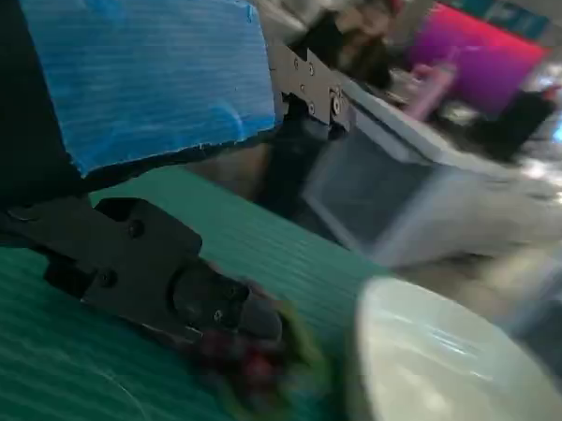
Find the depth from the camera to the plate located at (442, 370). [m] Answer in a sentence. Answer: The camera sees the plate located at (442, 370) at a depth of 0.37 meters.
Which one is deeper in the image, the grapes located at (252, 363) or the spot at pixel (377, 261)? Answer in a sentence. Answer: Looking at the spot at pixel (377, 261) and the grapes located at (252, 363), the one further back is the spot at pixel (377, 261).
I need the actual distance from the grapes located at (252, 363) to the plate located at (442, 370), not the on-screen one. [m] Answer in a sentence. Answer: The distance of the grapes located at (252, 363) from the plate located at (442, 370) is about 0.24 meters.
